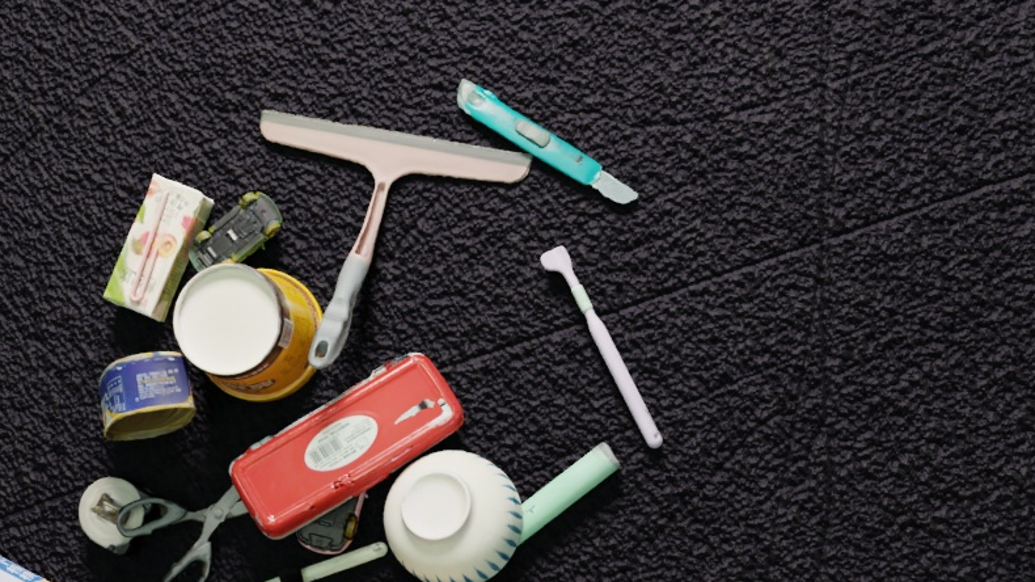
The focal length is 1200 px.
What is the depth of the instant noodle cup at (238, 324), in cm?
102.9
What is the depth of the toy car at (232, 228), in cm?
107.5
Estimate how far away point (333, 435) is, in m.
1.00
